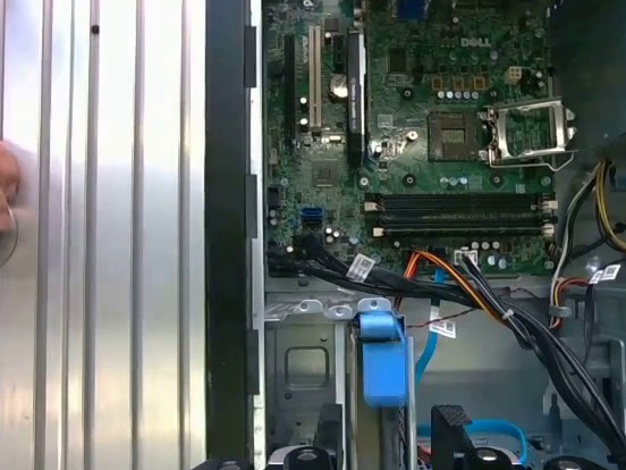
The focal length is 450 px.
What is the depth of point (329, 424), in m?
0.132
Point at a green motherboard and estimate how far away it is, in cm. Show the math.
Pixel: (472, 53)
Edge pixels: (407, 19), (410, 247)
Apparent span = √((410 - 407)² + (247 - 19)²) = 228 px
True span ≈ 19.9 cm
Depth = focal length × true span / apparent span = 450 × 19.9 / 228 = 39.3 cm
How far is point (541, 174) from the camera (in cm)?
38.6
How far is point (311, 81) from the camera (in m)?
0.367
